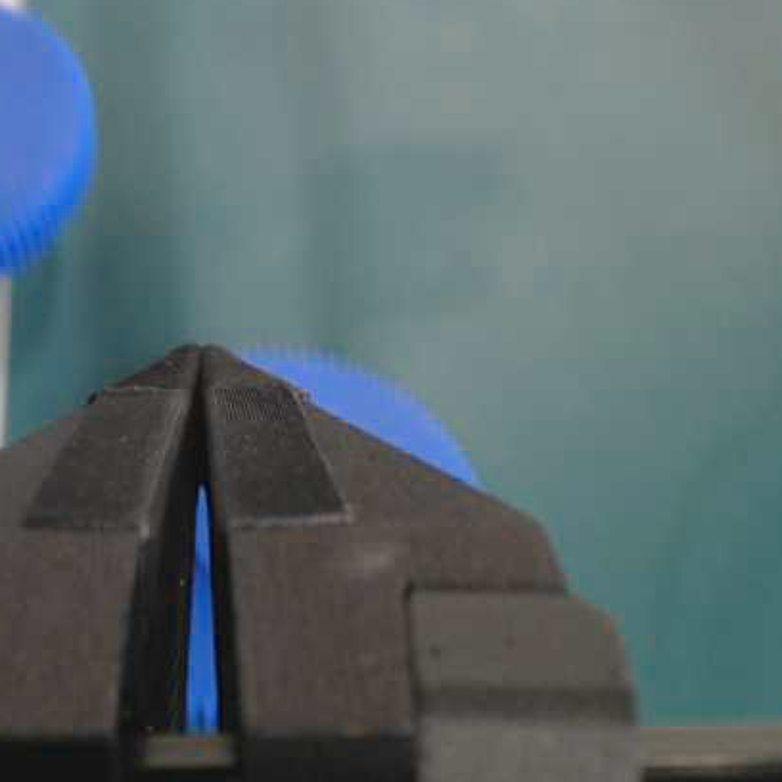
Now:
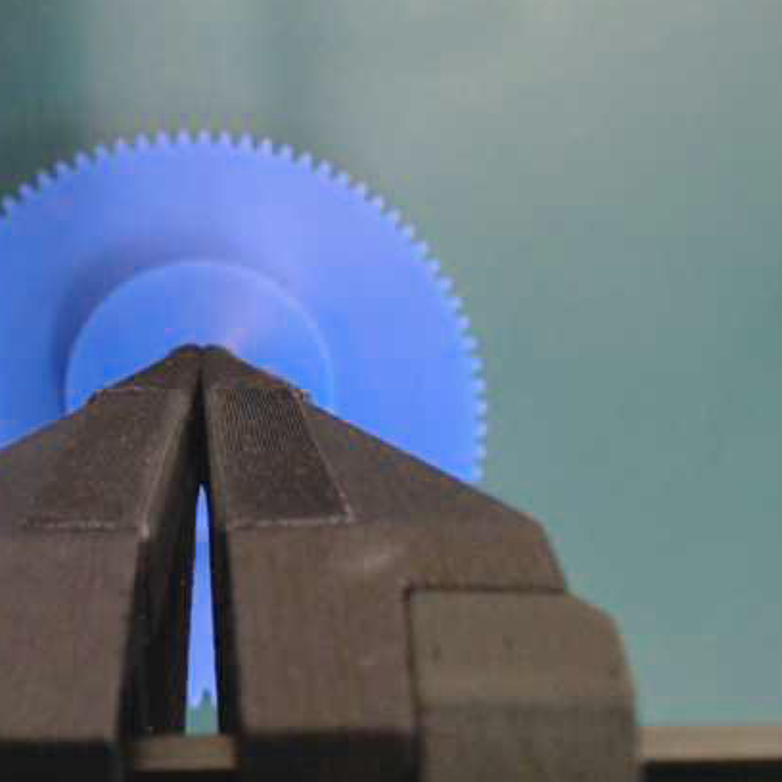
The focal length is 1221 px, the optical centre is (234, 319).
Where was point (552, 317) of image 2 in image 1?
[541, 465]
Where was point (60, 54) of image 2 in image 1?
[170, 308]
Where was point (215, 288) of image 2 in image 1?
hidden
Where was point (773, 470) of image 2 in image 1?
[725, 566]
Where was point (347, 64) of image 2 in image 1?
[374, 306]
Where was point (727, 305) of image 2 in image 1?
[673, 453]
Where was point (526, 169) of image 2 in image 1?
[510, 368]
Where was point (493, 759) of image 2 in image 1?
on the gripper
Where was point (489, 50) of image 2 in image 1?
[475, 293]
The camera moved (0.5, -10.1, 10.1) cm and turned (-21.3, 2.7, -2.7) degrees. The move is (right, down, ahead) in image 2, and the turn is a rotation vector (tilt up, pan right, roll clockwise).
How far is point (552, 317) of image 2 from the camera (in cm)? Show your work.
In image 1: (541, 465)
Lens distortion: small
With the camera's turn undone = (541, 465) rotated by (21.3, -2.7, 2.7) degrees = (490, 18)
Shift in y = 18 - 317 = -299 px
Pixels from centre = 18 - 319 = -301 px
Depth = (focal length × move down - pixels from centre × move ahead) / shift = (1221 × (-10.1) - (-301) × 10.1) / (-299) = (-12332.1 - (-3040.1)) / (-299) = -9292 / (-299) = 31.1 cm
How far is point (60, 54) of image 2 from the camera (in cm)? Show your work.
In image 1: (170, 308)
Lens distortion: small
With the camera's turn undone = (170, 308) rotated by (21.3, -2.7, 2.7) degrees = (116, -176)
Shift in y = -176 - 54 = -230 px
Pixels from centre = -176 - 319 = -495 px
Depth = (focal length × move down - pixels from centre × move ahead) / shift = (1221 × (-10.1) - (-495) × 10.1) / (-230) = (-12332.1 - (-4999.5)) / (-230) = -7332.6 / (-230) = 31.9 cm
